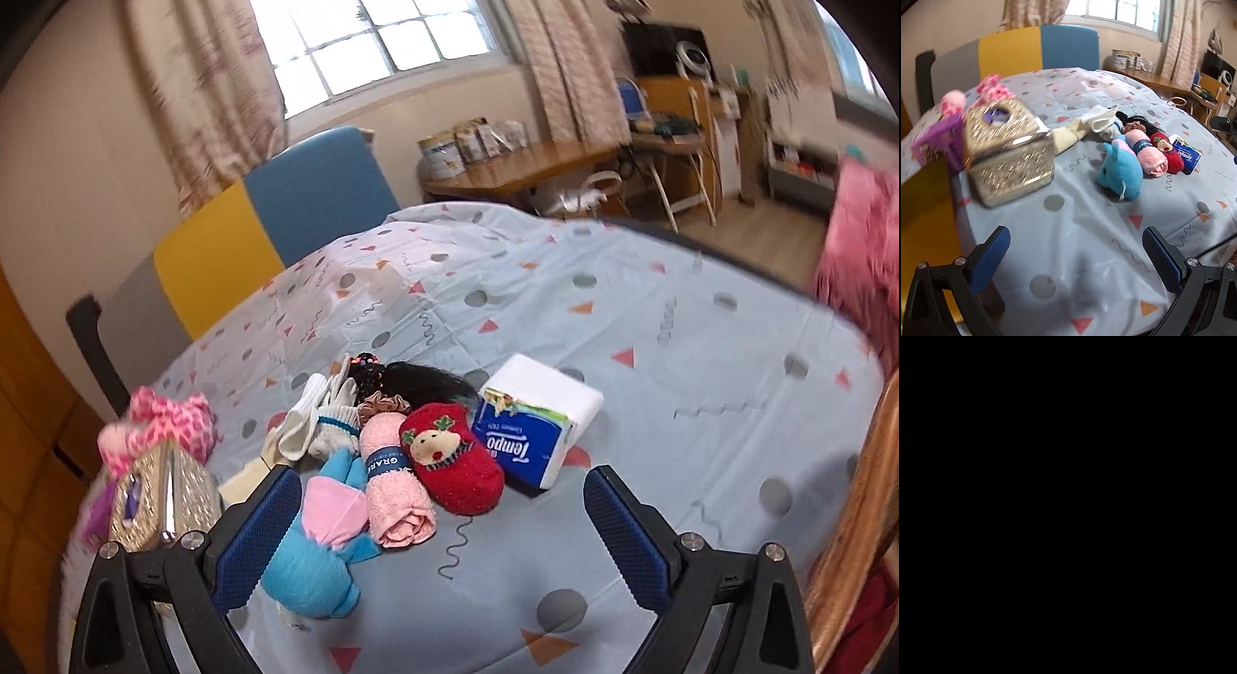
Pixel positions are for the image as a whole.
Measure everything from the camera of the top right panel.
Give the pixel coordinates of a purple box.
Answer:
(941,141)

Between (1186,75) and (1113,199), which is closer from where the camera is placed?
(1113,199)

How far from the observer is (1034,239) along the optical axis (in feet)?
0.608

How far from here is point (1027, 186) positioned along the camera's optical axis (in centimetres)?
22.2

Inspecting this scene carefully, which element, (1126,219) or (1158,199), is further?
(1158,199)

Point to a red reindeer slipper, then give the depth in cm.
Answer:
(1167,151), 28.0 cm

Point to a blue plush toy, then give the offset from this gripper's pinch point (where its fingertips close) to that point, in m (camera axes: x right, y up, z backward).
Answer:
(1119, 171), offset (0.062, 0.040, -0.075)

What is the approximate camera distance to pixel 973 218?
20.0cm

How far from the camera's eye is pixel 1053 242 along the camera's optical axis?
183 mm

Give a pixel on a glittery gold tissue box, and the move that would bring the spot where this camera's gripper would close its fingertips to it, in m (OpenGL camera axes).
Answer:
[1007, 152], offset (-0.076, 0.064, -0.045)

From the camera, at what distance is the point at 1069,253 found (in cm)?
17.2

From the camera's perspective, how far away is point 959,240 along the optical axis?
4.94 inches

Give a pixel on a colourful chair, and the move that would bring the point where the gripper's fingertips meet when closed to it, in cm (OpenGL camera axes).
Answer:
(1040, 46), offset (-17.9, 77.0, -59.7)

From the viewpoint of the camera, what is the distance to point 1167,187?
0.250 meters

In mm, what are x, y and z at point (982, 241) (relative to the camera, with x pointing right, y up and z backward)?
(-120, -98, -176)

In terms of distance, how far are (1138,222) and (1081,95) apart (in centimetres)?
42.7

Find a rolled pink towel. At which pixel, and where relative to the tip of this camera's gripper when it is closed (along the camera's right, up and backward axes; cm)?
[1148,152], offset (14.0, 7.6, -13.9)

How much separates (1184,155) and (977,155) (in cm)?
37.3

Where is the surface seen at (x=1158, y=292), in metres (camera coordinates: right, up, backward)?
(0.108, -0.149, -0.125)

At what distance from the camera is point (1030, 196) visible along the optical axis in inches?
9.28

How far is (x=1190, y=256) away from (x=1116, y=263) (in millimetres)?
121

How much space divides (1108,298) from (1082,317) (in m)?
0.037

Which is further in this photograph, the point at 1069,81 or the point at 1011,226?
the point at 1069,81
